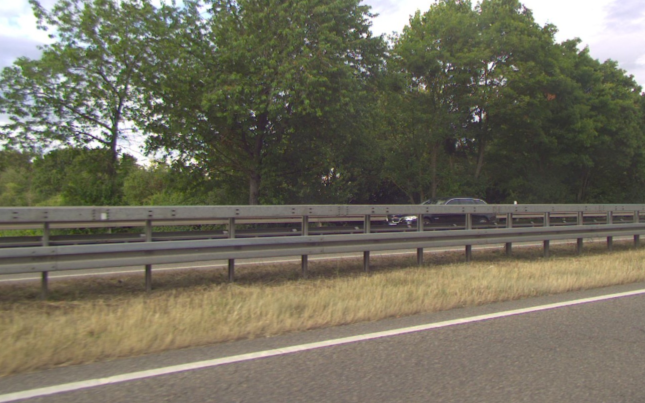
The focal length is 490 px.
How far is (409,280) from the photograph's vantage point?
25.0 ft

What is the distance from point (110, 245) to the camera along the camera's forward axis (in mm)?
6697

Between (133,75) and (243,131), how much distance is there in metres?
5.75

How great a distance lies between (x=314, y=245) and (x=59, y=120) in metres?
14.1

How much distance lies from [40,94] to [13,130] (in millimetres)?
3067

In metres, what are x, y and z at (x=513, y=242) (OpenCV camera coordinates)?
(5.09, 1.04, 13.13)

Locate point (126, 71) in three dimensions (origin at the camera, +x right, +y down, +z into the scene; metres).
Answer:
(-6.77, -4.32, 16.97)

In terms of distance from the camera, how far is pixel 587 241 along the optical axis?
543 inches

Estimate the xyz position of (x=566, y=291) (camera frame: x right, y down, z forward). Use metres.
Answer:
(3.46, 1.22, 7.00)

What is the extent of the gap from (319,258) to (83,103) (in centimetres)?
1339

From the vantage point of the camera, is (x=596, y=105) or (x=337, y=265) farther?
(x=596, y=105)

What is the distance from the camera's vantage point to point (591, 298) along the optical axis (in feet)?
21.6

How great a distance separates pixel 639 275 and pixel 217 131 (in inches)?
621

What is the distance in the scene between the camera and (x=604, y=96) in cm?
2920

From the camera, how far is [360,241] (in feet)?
29.0

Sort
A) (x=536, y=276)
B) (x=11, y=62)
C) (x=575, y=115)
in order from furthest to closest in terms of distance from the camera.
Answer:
1. (x=575, y=115)
2. (x=11, y=62)
3. (x=536, y=276)

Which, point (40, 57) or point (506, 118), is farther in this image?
point (506, 118)

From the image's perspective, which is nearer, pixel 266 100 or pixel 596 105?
pixel 266 100

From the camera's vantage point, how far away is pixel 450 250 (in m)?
11.5

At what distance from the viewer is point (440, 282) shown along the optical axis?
732 centimetres

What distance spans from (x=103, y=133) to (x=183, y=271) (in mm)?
13465

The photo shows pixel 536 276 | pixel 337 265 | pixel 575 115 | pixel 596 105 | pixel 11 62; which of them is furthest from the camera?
pixel 596 105

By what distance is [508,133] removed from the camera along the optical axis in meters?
30.7
